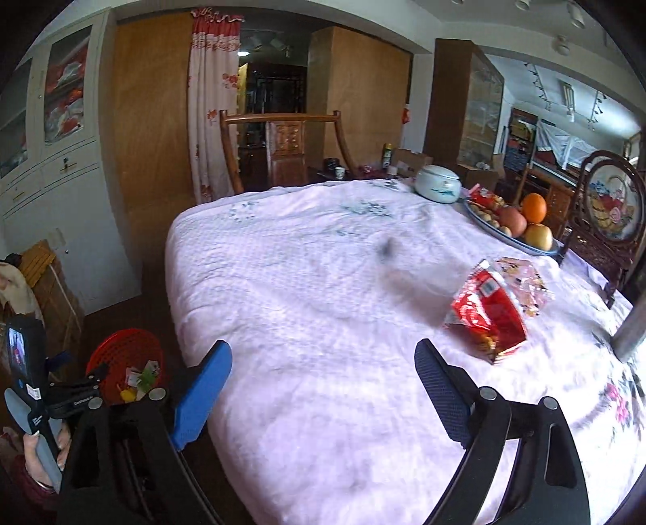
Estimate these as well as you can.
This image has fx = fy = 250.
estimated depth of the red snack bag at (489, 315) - 228 mm
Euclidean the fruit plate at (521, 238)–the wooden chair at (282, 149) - 905 mm
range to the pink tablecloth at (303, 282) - 297 mm
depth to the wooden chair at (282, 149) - 919 mm
